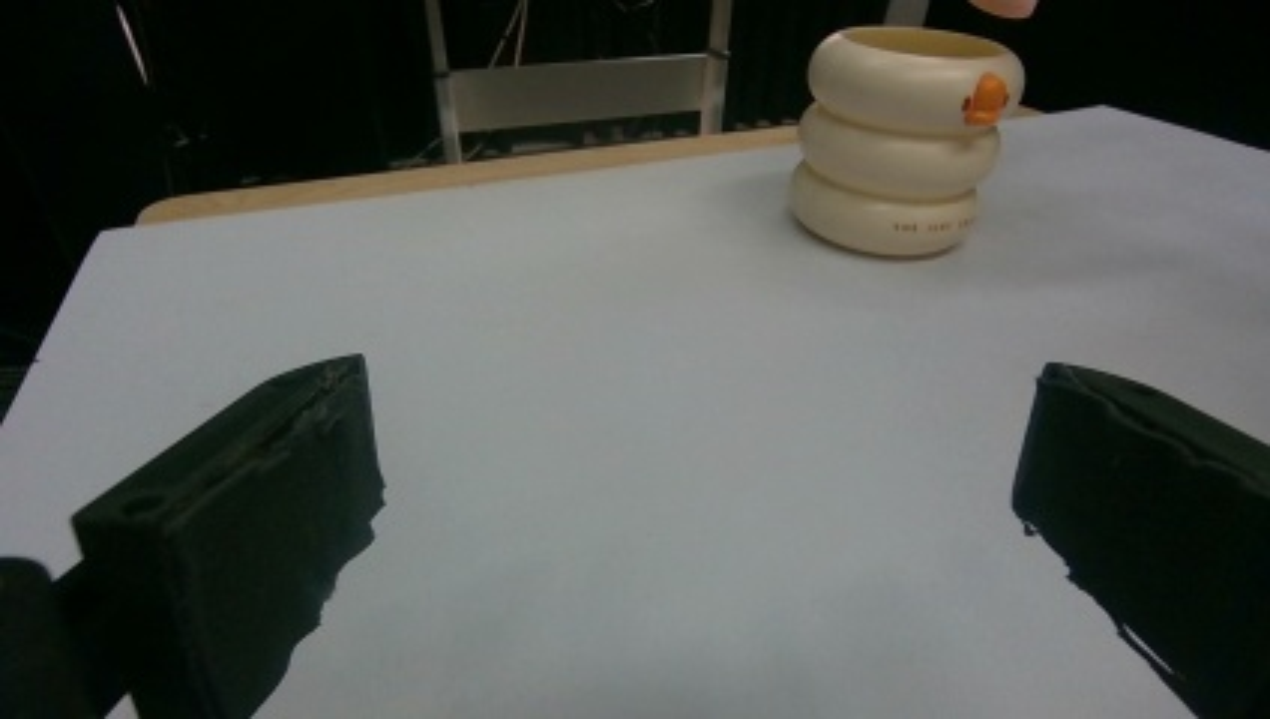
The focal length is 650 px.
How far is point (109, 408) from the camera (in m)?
0.23
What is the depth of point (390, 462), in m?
0.22
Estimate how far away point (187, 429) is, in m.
0.23
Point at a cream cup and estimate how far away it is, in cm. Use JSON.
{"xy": [924, 82], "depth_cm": 29.3}
